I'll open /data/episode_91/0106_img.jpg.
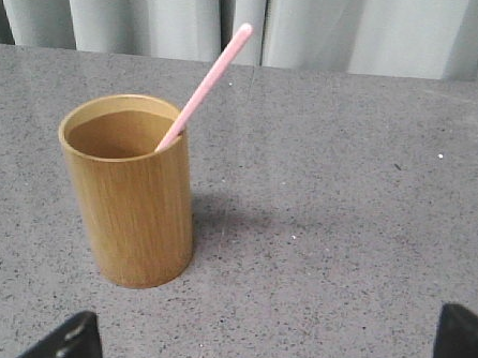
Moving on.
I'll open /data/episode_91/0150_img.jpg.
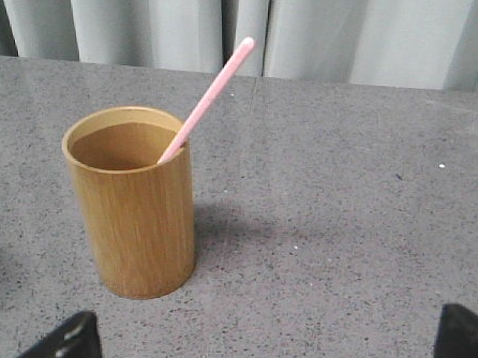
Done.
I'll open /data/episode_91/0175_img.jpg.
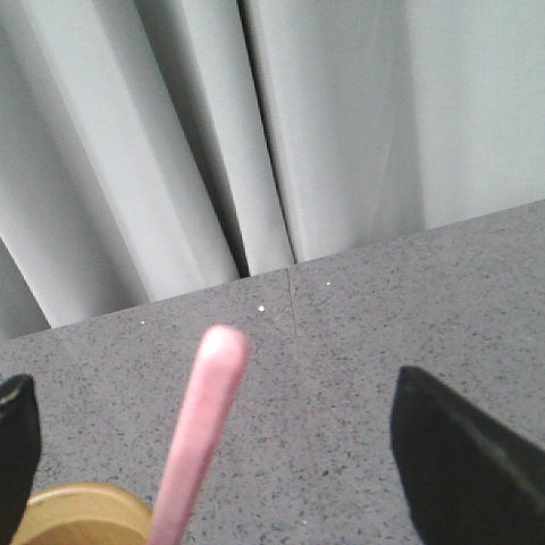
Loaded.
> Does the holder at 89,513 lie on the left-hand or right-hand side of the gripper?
left
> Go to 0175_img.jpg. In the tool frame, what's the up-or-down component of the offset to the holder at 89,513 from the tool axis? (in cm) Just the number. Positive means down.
+7
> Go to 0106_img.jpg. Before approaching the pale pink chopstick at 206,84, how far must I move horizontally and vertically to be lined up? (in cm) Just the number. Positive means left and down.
[+4, -3]
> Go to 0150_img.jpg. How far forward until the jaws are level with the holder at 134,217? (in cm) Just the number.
23
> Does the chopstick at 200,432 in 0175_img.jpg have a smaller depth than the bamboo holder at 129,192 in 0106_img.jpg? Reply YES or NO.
YES
